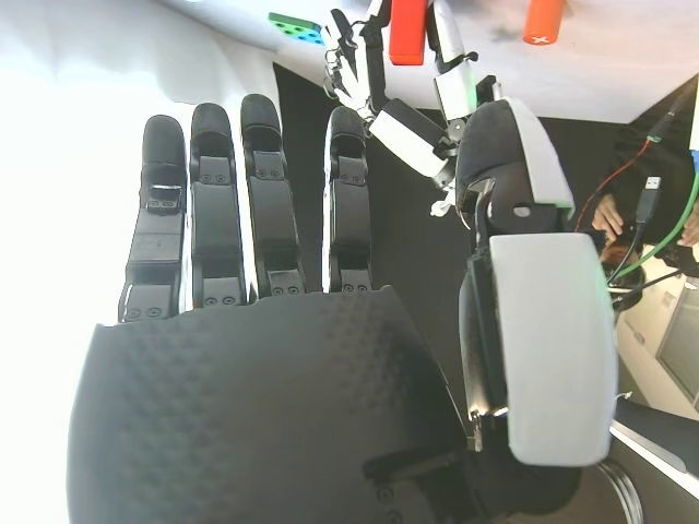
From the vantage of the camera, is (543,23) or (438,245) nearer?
(543,23)

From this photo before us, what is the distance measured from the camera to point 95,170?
382mm

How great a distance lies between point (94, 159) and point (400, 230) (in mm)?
640

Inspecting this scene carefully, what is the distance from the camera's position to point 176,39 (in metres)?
0.43

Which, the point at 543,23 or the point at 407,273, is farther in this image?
the point at 407,273

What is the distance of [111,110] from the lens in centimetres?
37.6

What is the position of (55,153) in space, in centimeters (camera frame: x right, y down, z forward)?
(-31.0, -13.4, 34.7)

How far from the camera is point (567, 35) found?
422 mm

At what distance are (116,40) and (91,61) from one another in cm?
4.1

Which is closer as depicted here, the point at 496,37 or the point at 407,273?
the point at 496,37

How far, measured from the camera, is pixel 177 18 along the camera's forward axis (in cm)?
42.7

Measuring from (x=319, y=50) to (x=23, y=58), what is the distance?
38.2 centimetres

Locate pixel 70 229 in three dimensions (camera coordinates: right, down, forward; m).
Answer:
(-0.316, -0.058, 0.378)

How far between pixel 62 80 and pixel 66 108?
1.07 inches

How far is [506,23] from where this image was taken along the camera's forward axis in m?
0.41

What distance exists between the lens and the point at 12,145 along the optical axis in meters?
0.32

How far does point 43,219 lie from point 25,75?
0.459 ft

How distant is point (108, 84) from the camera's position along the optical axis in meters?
0.37

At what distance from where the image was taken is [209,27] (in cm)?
46.8

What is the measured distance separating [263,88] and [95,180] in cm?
29.8

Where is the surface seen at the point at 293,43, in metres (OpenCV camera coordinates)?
(-0.088, -0.363, 0.517)
